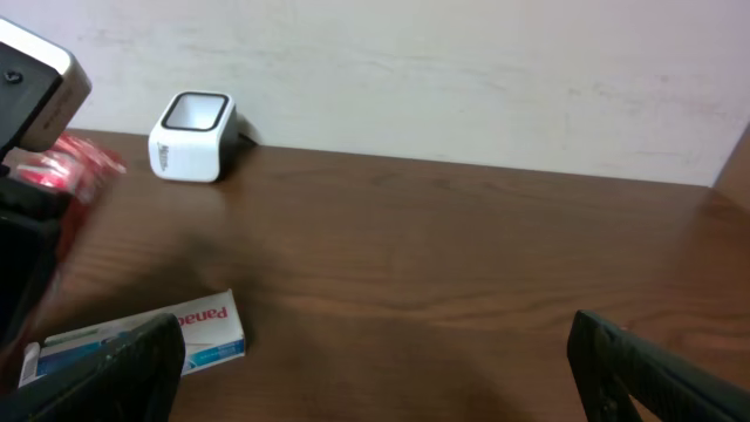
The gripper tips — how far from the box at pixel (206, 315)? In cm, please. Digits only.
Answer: 21.3
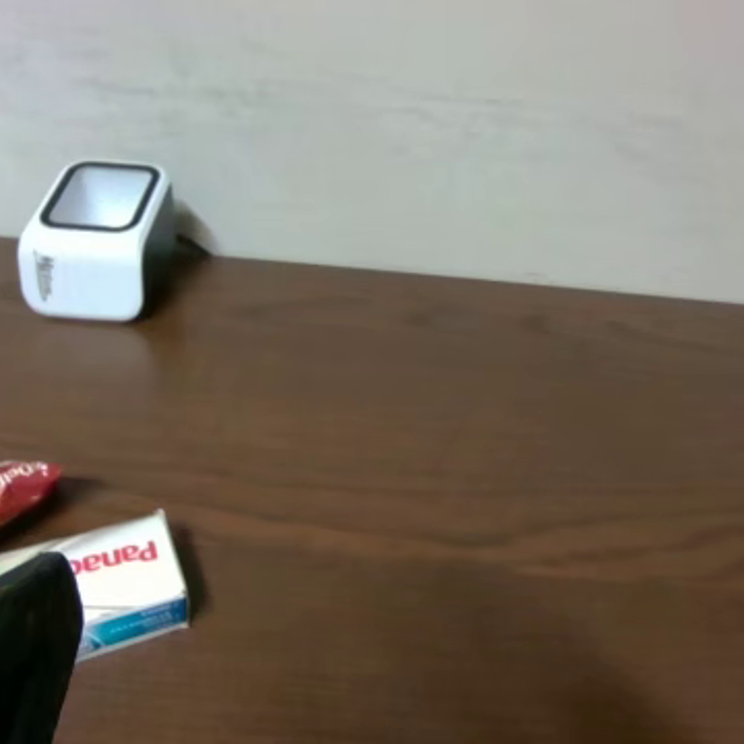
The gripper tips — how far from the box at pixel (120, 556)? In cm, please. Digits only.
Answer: 21.3
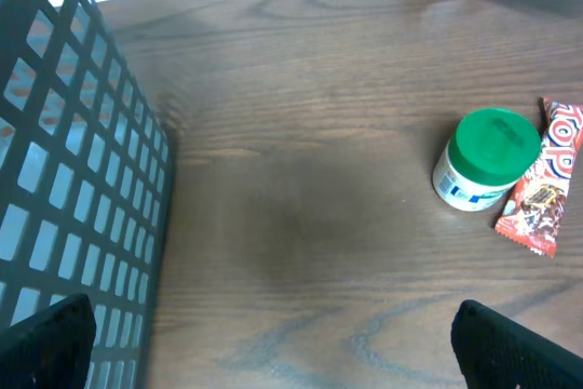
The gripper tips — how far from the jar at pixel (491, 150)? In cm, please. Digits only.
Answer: 27.0
